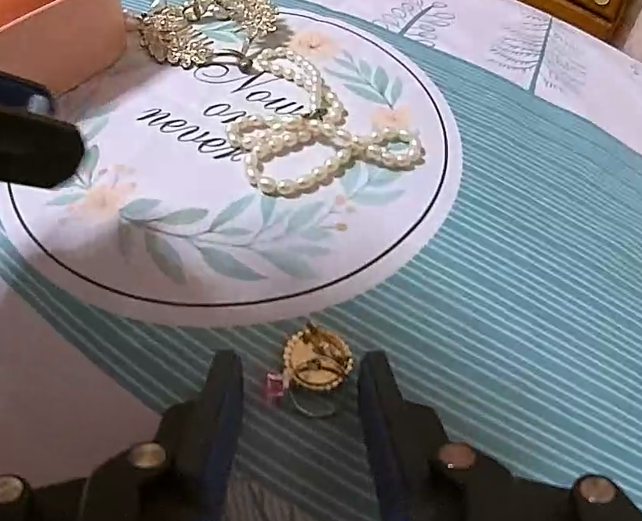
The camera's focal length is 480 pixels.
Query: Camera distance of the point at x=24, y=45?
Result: 15.9 centimeters.
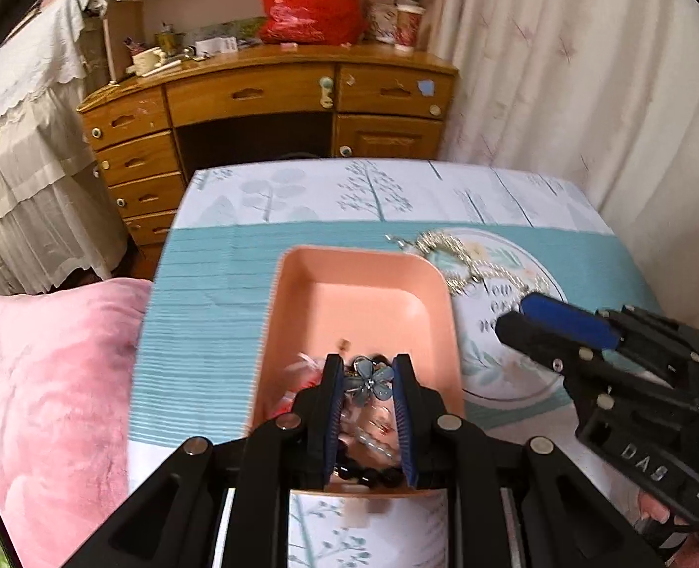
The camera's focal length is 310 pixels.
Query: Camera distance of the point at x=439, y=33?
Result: 72.7 centimeters.
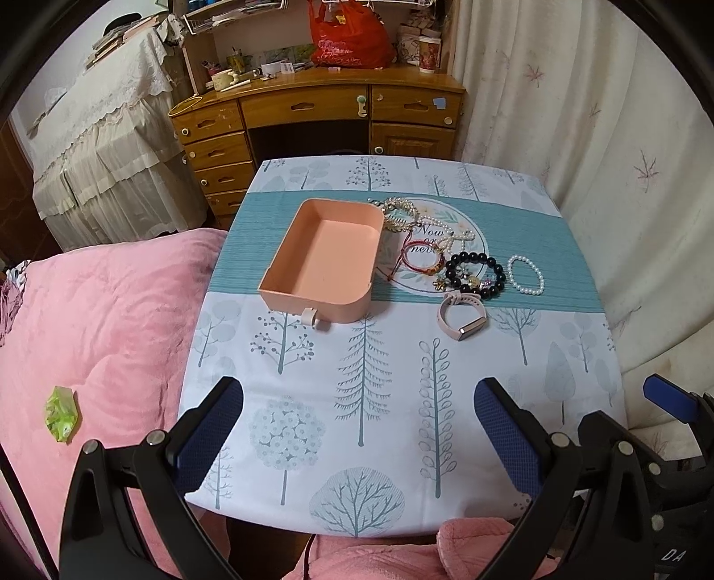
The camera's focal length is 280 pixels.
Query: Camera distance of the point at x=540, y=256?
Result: 39.4 centimeters.
